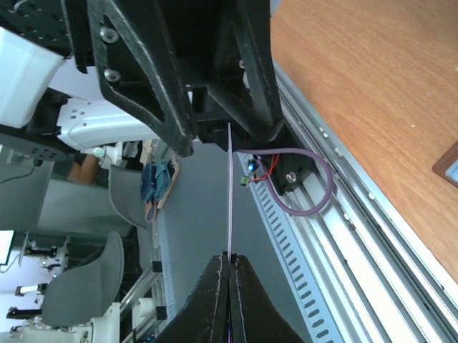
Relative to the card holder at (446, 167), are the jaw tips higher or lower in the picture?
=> The jaw tips are lower in the picture.
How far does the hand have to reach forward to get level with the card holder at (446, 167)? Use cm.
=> Roughly 15.1 cm ahead of the tips.
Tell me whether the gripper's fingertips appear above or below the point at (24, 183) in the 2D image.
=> In the 2D image, the gripper's fingertips are below the point at (24, 183).
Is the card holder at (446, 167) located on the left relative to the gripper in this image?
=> nope
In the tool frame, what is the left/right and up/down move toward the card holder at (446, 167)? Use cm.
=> Go 19.1 cm to the right and 3.3 cm down.
